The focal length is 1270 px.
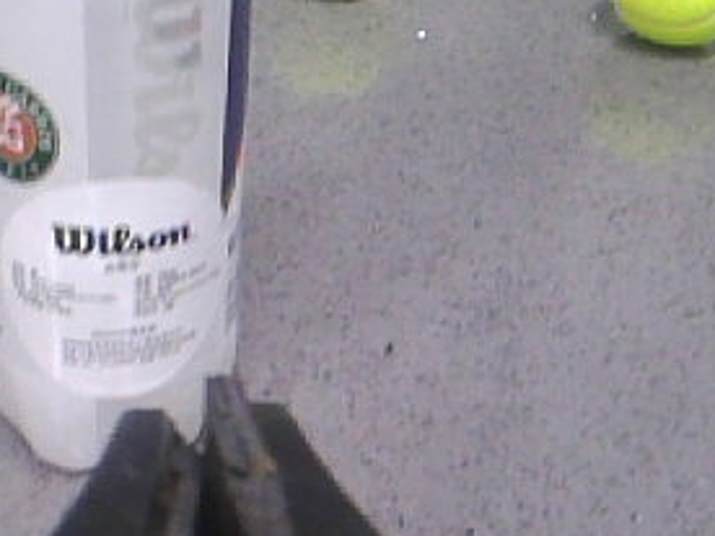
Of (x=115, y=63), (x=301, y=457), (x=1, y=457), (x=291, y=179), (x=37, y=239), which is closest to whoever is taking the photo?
(x=301, y=457)

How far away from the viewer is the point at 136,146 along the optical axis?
28.5 centimetres

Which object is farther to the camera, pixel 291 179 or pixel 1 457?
pixel 291 179

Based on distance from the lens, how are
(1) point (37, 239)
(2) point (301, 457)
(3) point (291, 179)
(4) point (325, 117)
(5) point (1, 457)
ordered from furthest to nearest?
1. (4) point (325, 117)
2. (3) point (291, 179)
3. (5) point (1, 457)
4. (1) point (37, 239)
5. (2) point (301, 457)

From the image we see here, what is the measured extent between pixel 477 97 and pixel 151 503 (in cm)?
47.6

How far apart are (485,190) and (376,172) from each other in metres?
0.04

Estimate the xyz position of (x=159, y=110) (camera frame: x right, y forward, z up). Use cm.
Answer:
(-4.4, 28.1, 3.5)

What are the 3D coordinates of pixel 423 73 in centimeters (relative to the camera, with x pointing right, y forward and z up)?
(2.9, 56.7, 8.6)

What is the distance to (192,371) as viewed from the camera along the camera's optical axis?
339 mm

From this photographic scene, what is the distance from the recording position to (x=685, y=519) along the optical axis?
0.37 m

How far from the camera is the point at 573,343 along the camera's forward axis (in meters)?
0.42

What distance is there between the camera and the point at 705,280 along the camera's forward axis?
0.46 meters

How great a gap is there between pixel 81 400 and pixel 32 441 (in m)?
0.03

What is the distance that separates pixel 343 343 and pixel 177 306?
0.338ft

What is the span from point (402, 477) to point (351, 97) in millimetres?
222

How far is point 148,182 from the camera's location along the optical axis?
292 millimetres

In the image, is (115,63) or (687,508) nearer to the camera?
(115,63)

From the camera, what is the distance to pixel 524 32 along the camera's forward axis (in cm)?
61.0

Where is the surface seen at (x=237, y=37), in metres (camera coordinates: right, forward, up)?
(-0.027, 0.289, 0.053)

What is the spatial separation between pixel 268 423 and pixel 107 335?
0.21 meters

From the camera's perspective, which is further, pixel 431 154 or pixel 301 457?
pixel 431 154

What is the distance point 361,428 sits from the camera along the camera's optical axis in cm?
38.1

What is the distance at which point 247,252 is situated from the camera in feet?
1.47
